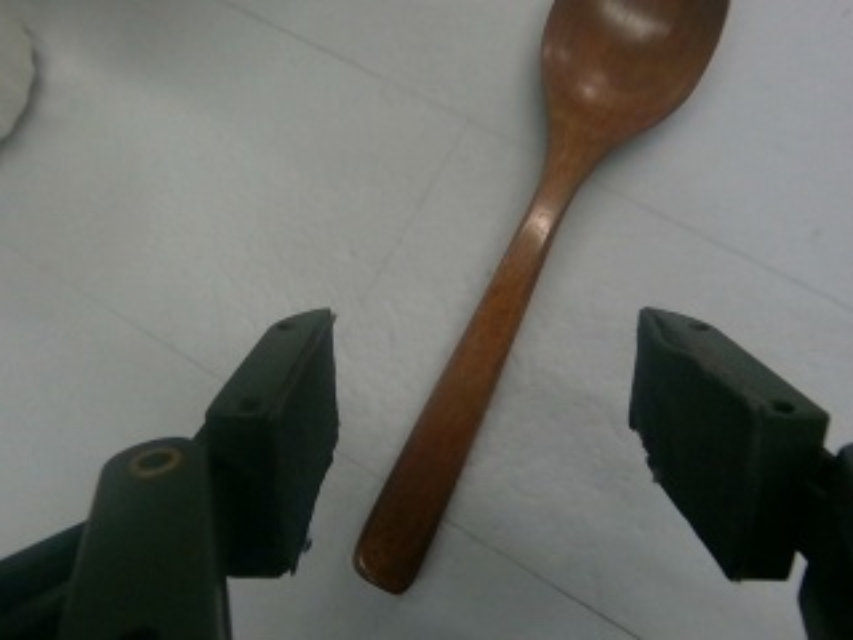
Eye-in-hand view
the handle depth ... 13.8 cm
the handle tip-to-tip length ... 11.1 cm
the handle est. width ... 1.3 cm
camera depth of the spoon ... 14.1 cm
